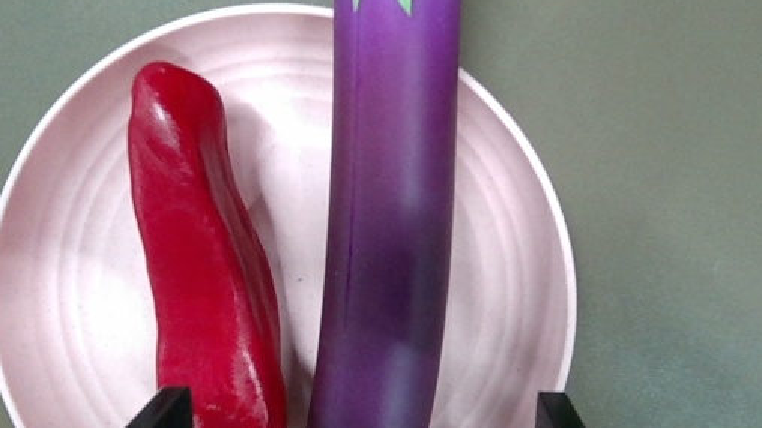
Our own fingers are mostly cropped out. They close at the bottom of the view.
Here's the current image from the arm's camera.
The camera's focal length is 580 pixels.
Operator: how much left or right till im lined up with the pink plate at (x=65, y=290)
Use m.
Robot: left 0.112
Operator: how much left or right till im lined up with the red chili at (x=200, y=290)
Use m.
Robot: left 0.052
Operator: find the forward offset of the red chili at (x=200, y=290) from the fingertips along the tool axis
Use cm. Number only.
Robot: 1.8
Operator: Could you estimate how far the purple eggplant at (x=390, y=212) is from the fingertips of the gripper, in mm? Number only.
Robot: 61
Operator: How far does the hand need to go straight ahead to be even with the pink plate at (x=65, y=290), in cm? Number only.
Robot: 4.9
